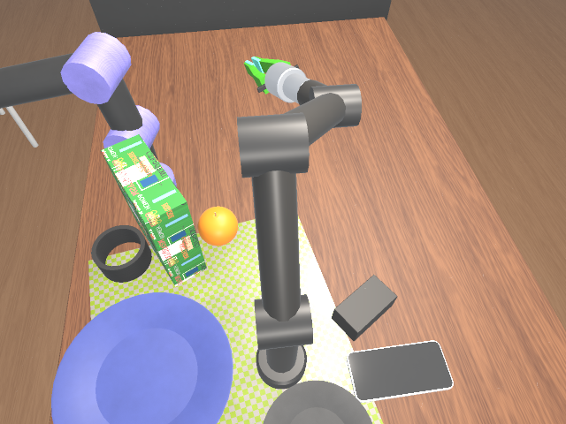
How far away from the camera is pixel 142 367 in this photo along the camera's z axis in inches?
24.80

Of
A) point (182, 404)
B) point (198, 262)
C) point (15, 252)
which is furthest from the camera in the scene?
point (15, 252)

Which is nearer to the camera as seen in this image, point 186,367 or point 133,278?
point 186,367

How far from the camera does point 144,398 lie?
60.3cm

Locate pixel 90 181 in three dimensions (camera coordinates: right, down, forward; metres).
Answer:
(-0.408, -0.065, 0.852)

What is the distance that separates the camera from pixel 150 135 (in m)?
0.711

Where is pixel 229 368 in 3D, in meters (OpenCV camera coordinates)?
(-0.082, 0.241, 0.616)

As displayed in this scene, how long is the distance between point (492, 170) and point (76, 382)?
212.6 centimetres

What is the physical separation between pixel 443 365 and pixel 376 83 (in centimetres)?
71.8

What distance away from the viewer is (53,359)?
1536 millimetres

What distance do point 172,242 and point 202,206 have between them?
0.695 feet

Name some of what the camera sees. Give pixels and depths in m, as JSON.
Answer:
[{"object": "phone", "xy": [398, 371], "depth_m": 0.627}, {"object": "box", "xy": [156, 208], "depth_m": 0.560}, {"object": "plate", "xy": [146, 366], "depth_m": 0.631}]

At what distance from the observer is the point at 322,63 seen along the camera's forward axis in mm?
1105

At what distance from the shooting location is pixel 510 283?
72.7 cm

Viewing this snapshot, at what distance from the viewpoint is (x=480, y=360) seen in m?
0.647

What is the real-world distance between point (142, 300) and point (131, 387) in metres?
0.135

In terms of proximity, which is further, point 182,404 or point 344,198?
point 344,198

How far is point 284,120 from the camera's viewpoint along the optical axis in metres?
0.376
